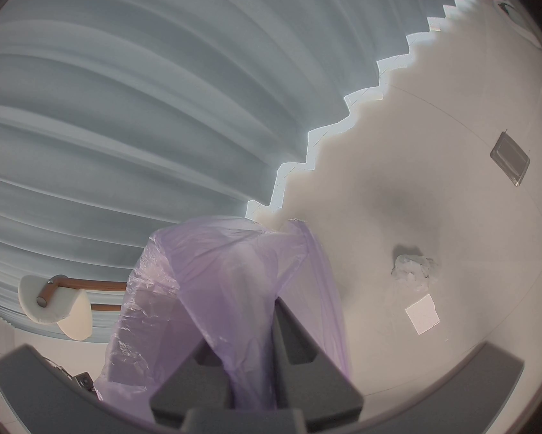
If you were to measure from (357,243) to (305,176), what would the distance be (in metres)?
0.295

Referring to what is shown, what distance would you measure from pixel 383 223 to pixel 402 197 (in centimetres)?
8.5

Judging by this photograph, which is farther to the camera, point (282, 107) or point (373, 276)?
point (282, 107)

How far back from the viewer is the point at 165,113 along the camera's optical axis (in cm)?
32.6

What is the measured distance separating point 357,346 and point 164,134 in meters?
0.765

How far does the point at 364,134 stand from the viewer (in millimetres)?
457

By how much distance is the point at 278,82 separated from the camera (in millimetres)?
378

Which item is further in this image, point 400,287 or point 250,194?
point 250,194

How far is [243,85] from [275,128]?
0.476 feet

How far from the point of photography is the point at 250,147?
0.524 meters

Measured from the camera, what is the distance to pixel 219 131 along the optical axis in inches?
17.37

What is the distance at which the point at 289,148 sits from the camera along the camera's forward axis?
1.691 feet

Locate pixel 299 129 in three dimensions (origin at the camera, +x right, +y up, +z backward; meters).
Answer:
(0.103, 0.298, -0.528)

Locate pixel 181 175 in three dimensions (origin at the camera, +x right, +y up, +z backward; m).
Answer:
(-0.287, 0.135, -0.477)

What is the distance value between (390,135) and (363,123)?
100 mm

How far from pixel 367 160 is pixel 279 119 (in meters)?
0.290

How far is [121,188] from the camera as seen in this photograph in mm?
366

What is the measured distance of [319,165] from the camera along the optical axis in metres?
0.558

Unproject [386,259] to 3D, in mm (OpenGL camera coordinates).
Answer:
(300, -108, -374)

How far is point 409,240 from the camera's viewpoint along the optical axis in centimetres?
34.3

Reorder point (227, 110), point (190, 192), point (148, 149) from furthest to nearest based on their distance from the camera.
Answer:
1. point (190, 192)
2. point (227, 110)
3. point (148, 149)

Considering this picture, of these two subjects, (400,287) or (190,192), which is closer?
(400,287)

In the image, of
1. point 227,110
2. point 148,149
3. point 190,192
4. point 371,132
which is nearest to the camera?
point 148,149
